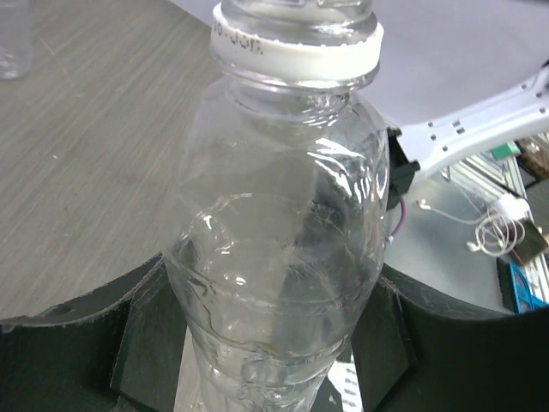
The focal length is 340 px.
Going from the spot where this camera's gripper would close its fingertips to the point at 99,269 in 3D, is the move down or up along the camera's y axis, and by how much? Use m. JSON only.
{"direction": "down", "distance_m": 0.041}

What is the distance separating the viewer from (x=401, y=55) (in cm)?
59.8

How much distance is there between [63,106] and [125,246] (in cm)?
18.6

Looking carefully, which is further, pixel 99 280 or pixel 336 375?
pixel 336 375

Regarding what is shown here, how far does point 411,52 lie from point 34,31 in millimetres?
571

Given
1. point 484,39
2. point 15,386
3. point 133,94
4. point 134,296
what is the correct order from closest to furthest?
point 15,386, point 134,296, point 133,94, point 484,39

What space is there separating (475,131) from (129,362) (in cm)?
40.3

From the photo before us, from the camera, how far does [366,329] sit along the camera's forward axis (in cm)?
10.7

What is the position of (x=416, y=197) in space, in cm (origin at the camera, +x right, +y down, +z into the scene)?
(26.0, -1.8, 61.8)

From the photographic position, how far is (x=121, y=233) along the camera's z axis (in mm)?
348

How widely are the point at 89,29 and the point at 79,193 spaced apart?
26.2cm

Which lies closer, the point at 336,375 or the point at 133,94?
the point at 336,375

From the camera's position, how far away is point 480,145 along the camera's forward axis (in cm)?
37.2

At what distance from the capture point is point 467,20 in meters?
0.531

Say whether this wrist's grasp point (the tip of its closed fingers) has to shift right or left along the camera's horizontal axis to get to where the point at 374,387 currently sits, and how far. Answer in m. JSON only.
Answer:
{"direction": "right", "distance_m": 0.033}

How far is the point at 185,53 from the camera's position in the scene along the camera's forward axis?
0.527m

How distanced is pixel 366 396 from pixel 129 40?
1.770 ft

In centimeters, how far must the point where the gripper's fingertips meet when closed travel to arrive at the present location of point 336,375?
29.6

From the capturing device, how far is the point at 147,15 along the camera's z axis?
0.530 meters

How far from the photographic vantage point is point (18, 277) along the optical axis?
0.289 metres

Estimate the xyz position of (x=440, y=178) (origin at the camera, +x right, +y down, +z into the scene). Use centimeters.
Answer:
(34.0, -6.0, 69.1)

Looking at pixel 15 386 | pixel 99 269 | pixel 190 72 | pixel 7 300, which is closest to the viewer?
pixel 15 386

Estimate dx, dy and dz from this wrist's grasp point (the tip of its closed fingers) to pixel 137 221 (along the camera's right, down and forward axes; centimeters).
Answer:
(-14.5, -0.4, 21.3)

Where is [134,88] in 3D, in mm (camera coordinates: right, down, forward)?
(-188, -159, 446)

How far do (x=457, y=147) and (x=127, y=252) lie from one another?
1.215ft

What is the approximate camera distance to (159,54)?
0.499 meters

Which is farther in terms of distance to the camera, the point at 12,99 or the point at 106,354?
the point at 12,99
